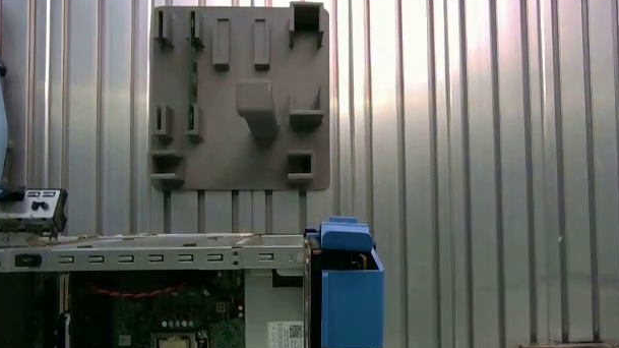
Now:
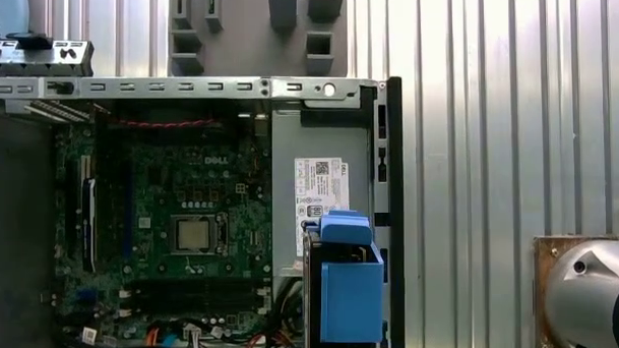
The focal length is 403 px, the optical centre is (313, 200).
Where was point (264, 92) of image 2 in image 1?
[235, 262]
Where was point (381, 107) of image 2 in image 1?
hidden
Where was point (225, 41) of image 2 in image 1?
[205, 151]
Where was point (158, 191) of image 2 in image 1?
[138, 308]
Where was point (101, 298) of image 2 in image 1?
out of view
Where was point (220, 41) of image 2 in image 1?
[201, 151]
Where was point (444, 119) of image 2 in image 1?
[429, 230]
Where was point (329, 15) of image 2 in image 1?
[311, 124]
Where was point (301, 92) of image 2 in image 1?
[273, 261]
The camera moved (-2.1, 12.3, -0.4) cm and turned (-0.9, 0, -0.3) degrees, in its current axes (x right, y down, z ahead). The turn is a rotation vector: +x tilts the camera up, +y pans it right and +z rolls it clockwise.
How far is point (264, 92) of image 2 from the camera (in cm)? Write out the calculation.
Match in image 1: (235, 262)
Lens distortion: small
Without the rotation = (235, 262) rotated by (0.9, 0, 0.3) degrees = (235, 255)
Parallax in y = 255 − 92 = 163 px
Pixels from centre = 255 − 200 = 55 px
Depth = (focal length × move down − pixels from centre × move ahead) / parallax = (403 × 12.3 − 55 × (-0.4)) / 163 = (4956.9 − (-22)) / 163 = 4978.9 / 163 = 30.5 cm
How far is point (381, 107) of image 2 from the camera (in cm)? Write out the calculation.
Match in image 1: hidden, so can't triangulate
Depth by eye ≈ 31.4 cm
